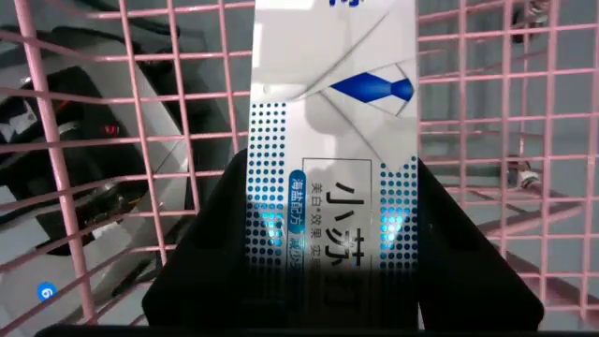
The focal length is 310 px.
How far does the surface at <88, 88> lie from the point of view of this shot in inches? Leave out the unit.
23.0

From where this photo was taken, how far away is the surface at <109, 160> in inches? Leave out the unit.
24.5

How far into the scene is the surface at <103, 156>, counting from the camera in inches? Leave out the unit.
24.4

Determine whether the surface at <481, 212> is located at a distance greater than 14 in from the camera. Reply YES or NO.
YES

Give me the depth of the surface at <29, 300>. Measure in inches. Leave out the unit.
26.8

